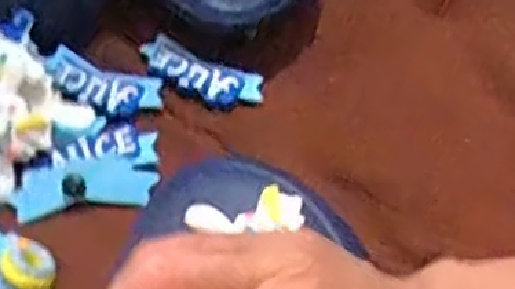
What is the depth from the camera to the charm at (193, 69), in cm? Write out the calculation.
Edges: (140, 51), (262, 102)
Physical size across the line of sight ≈ 6.3 cm
Size in the image = √((262 − 140)² + (102 − 51)²) = 132 px
Focal length ≈ 960 px
Distance from the camera = focal length × physical size / size in the image = 960 × 6.3 / 132 = 45.8 cm
